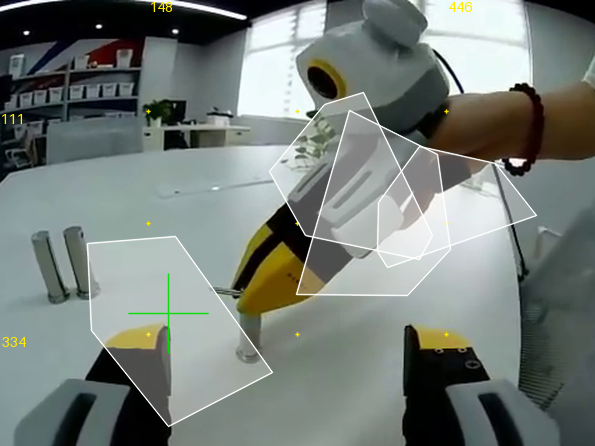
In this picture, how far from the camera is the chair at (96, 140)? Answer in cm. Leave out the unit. 77.7
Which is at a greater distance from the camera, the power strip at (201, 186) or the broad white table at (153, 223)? power strip
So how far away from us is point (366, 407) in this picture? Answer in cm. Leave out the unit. 13.8
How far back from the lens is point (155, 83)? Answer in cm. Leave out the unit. 422.0
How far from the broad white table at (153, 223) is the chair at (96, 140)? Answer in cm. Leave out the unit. 78.0
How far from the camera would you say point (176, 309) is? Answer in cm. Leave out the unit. 20.2
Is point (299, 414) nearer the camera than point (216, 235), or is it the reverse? point (299, 414)
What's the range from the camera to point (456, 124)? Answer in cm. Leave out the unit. 13.2
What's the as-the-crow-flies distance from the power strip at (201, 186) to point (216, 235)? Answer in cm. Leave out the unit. 23.8
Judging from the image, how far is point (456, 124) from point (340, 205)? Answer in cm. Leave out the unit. 9.1
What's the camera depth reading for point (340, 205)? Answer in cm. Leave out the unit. 13.8
